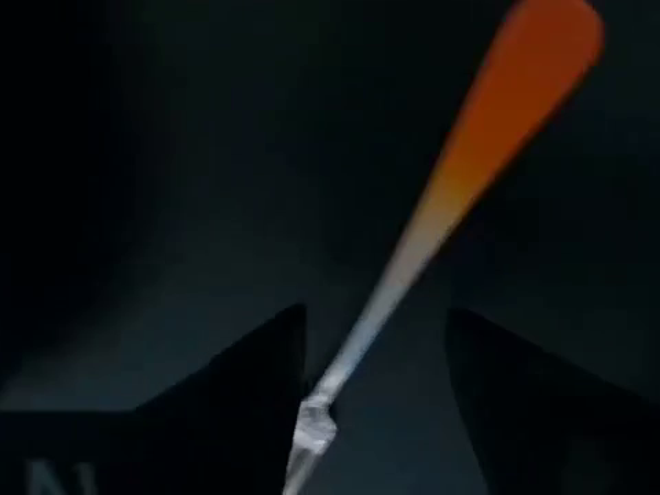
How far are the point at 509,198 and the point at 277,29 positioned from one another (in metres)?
0.07

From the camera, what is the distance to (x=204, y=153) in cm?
11.8

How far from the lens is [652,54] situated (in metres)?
0.09

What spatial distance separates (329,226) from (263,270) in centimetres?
2.5

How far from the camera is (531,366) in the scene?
0.233ft

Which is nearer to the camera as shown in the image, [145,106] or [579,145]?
[579,145]

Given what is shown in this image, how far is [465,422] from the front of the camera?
0.309 feet

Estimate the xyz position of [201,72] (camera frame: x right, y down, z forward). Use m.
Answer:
(-0.032, -0.043, 0.110)

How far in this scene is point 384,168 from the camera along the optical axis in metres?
0.11

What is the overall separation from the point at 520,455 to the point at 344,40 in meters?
0.09

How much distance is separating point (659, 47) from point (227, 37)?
9.2cm

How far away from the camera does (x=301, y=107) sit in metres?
0.11

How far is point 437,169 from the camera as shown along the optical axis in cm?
10.5

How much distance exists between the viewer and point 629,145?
94 millimetres

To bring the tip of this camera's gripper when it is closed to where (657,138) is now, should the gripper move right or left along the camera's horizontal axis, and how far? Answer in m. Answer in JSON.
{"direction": "right", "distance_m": 0.056}

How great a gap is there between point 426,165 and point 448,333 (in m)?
0.04

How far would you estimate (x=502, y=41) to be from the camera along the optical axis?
0.301 ft

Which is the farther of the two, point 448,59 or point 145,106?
point 145,106

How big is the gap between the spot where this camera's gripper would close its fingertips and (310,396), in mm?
48

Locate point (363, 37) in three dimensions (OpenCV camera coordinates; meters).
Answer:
(0.007, -0.046, 0.098)

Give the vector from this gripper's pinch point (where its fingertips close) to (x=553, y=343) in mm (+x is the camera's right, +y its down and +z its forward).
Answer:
(46, 5, 8)

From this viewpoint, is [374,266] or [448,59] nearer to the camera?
[448,59]

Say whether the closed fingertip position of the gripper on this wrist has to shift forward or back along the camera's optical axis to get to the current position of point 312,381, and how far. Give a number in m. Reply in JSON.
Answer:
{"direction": "forward", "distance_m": 0.030}

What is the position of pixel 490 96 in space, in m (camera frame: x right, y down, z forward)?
(0.035, -0.033, 0.096)

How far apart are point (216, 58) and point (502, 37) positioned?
2.58 inches
